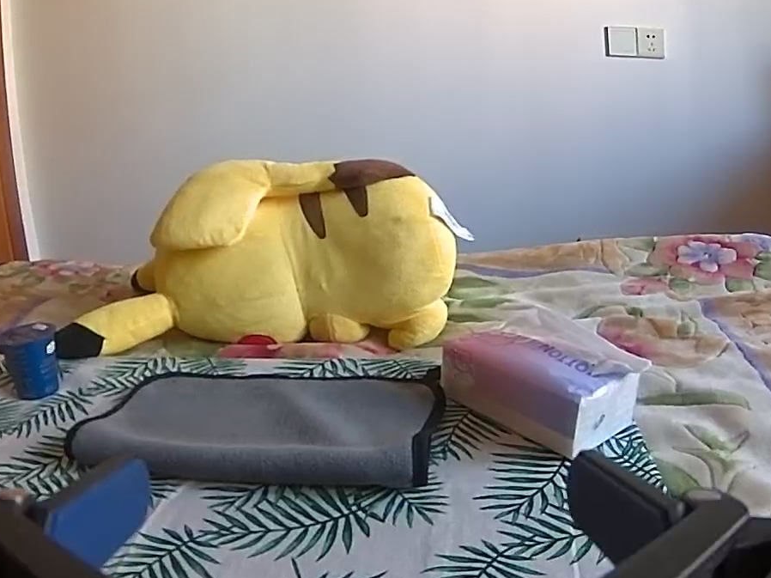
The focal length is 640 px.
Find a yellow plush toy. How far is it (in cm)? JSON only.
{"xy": [279, 250], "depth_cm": 74.3}
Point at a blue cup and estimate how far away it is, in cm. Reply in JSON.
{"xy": [26, 346], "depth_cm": 57.1}
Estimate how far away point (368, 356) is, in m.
0.721
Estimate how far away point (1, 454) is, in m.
0.482
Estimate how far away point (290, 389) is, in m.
0.574
